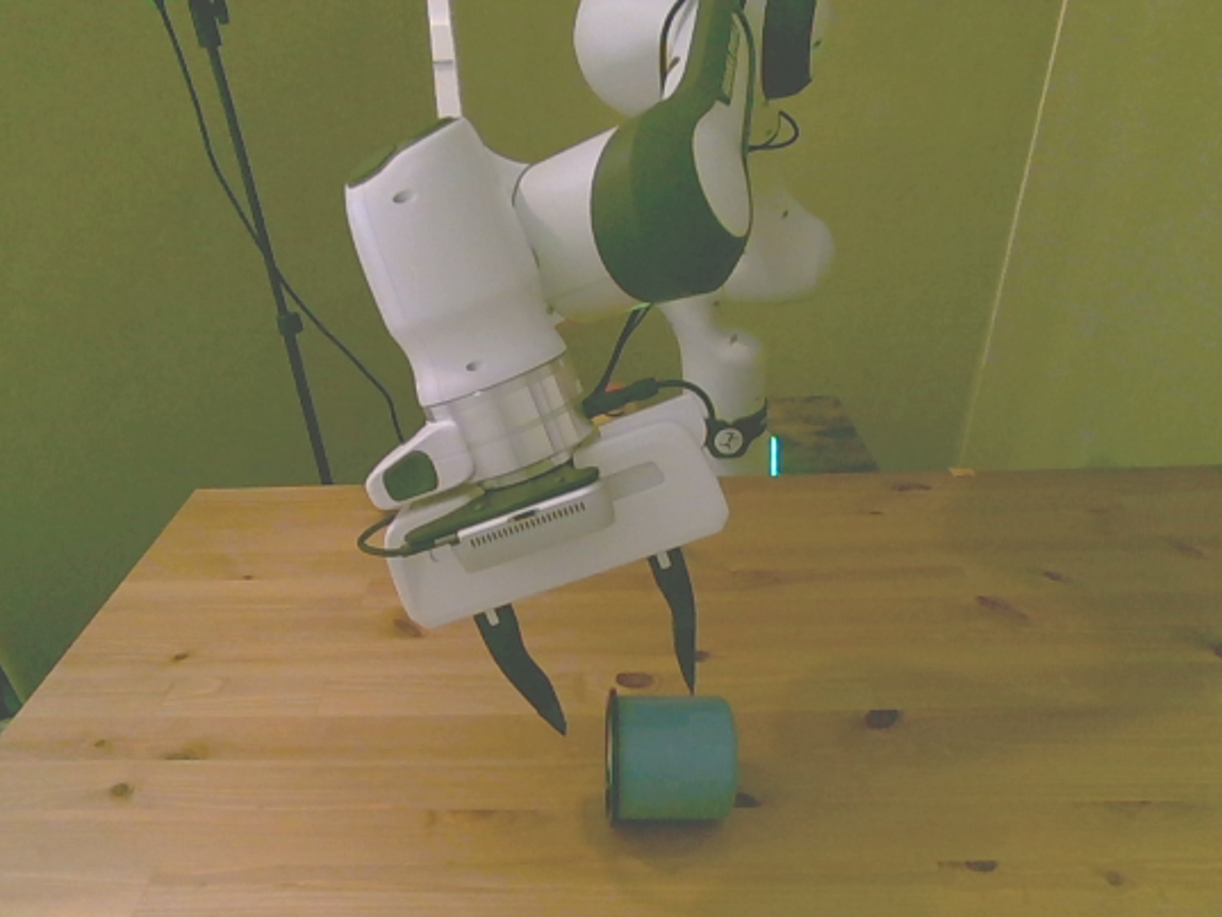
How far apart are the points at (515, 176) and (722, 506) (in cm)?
22.1
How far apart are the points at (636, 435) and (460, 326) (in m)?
0.11
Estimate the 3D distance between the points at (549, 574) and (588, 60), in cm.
37.7
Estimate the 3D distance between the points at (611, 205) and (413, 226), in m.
0.10
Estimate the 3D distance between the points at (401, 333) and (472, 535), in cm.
12.1
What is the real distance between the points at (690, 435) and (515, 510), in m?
0.11
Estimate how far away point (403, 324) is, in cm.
45.6
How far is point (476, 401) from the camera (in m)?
0.46
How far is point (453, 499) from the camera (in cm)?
49.5
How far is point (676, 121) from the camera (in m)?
0.45
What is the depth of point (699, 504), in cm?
50.4
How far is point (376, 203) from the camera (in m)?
0.43
